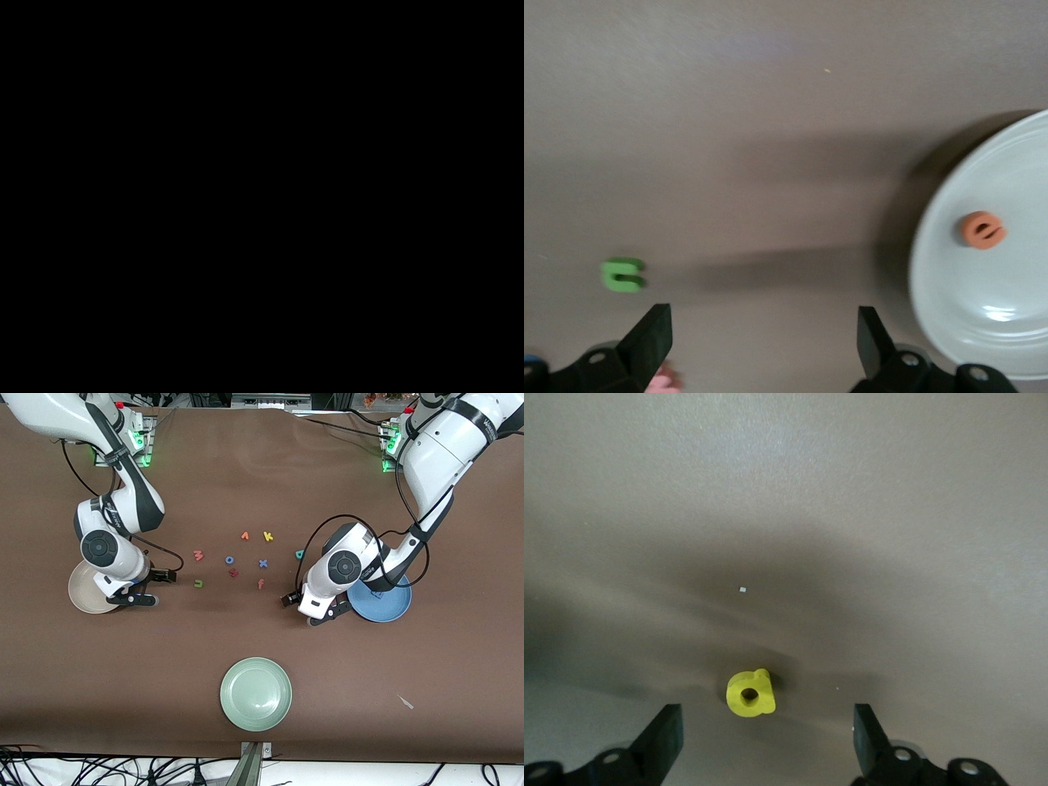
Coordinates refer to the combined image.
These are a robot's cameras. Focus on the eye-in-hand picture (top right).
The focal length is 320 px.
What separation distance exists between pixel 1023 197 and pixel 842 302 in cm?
14.6

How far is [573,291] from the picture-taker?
23.5cm

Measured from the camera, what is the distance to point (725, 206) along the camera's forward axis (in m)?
0.217

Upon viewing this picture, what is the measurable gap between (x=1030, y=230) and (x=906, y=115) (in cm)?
12.2

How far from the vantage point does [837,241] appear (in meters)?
0.226

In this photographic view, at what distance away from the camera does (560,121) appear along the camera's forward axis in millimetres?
200

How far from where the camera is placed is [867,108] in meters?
0.200

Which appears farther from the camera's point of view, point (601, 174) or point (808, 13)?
point (601, 174)

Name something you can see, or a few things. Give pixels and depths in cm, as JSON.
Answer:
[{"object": "green letter", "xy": [624, 274], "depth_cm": 23.1}, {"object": "beige plate", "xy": [949, 303], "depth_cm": 23.2}]

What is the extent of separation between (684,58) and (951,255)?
0.220m

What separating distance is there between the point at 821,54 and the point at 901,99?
5.8 centimetres

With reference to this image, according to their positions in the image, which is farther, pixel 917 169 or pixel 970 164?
pixel 917 169

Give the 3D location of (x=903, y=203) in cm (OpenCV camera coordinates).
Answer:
(8.0, 0.4, 21.8)

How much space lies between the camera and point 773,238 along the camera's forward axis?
0.225m

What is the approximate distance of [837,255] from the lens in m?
0.230

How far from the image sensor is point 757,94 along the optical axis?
197 millimetres

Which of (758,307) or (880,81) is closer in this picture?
(880,81)

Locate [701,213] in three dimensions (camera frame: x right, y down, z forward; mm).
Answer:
(-60, 11, 219)
